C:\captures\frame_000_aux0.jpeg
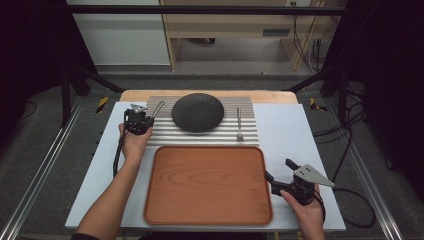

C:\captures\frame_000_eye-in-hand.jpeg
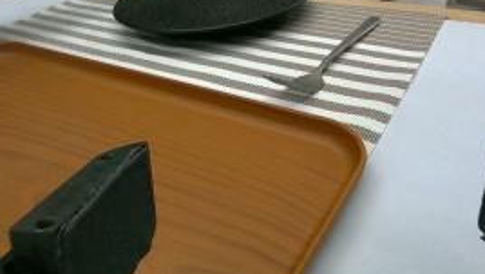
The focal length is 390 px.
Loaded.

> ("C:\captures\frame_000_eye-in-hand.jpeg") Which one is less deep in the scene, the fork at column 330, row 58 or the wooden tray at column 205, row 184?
the wooden tray
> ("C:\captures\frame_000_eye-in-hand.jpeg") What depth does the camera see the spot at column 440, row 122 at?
23.6 cm
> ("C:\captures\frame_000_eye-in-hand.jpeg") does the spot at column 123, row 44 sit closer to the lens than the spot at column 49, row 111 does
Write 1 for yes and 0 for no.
0
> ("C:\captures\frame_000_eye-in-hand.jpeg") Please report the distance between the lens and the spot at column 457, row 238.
16.7 cm
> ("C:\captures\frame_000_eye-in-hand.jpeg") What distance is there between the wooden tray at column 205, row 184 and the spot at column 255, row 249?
5.2 cm
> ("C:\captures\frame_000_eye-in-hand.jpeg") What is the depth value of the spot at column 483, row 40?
32.0 cm
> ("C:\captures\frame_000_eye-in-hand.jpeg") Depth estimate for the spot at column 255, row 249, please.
17.5 cm
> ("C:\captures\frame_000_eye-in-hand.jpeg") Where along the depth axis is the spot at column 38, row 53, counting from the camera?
37.4 cm
